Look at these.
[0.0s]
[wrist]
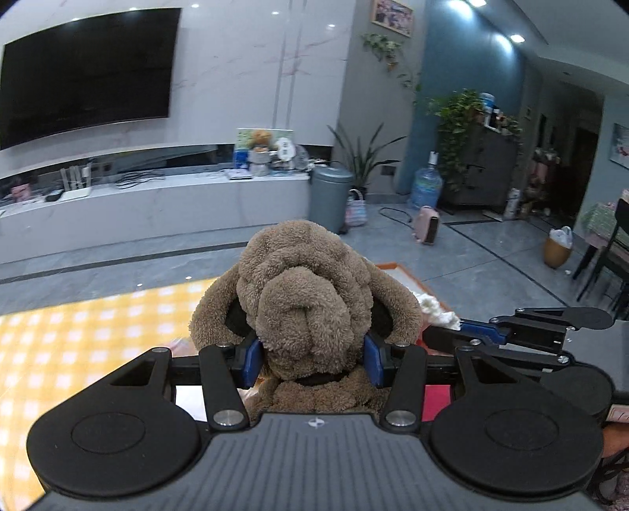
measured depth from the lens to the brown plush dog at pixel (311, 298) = 0.11 m
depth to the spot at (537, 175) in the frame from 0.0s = 3.21 m
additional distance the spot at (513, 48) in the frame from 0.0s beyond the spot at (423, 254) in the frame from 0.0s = 0.39 m
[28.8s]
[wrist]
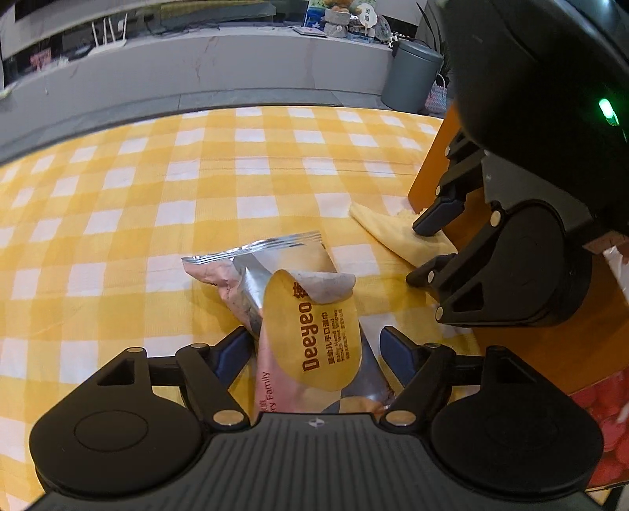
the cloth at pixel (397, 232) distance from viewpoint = 0.22 m
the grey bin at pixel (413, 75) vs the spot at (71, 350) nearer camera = the spot at (71, 350)
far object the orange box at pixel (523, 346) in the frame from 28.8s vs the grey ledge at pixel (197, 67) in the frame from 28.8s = the grey ledge
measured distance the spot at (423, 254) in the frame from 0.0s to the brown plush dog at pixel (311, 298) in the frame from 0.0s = 1.71 m
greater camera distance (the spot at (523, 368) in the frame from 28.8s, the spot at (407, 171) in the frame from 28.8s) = the spot at (407, 171) in the frame from 28.8s
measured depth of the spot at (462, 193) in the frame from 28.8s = 0.18 m
